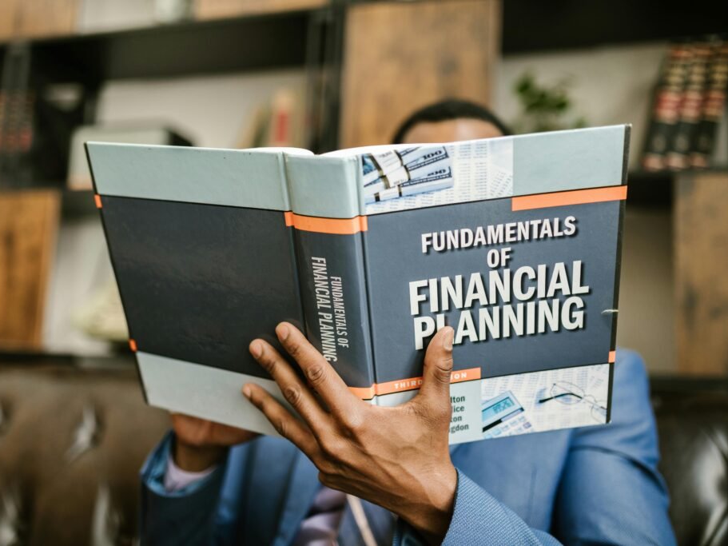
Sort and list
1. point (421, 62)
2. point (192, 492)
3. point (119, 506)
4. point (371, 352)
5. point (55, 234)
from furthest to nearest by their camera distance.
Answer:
1. point (55, 234)
2. point (421, 62)
3. point (119, 506)
4. point (192, 492)
5. point (371, 352)

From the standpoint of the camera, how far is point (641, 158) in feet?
4.33

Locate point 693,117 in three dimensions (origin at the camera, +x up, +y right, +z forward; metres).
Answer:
(0.35, 0.74, 1.28)

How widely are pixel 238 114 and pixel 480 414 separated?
1.52 meters

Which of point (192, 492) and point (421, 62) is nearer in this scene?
point (192, 492)

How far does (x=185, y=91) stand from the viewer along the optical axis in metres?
1.93

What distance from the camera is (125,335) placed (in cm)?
154

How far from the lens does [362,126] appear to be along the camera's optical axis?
139cm

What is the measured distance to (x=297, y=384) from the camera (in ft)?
1.90

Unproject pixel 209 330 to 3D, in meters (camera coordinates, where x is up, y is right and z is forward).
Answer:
(-0.06, -0.17, 0.63)

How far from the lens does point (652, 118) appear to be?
1314 mm

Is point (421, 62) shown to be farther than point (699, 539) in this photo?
Yes

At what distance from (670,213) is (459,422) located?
3.81ft

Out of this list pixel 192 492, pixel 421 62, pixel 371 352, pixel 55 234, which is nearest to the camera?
pixel 371 352

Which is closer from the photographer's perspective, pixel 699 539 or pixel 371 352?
pixel 371 352

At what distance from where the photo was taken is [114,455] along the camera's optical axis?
1.19 m

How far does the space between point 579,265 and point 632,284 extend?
3.45 ft

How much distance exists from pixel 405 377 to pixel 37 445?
3.39 feet

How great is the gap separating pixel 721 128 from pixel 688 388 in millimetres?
664

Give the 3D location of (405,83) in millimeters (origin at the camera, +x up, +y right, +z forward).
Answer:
(456, 100, 1369)

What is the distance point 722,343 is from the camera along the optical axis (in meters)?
1.12

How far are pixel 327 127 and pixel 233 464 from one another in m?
0.87

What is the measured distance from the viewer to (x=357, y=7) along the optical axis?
1432 millimetres
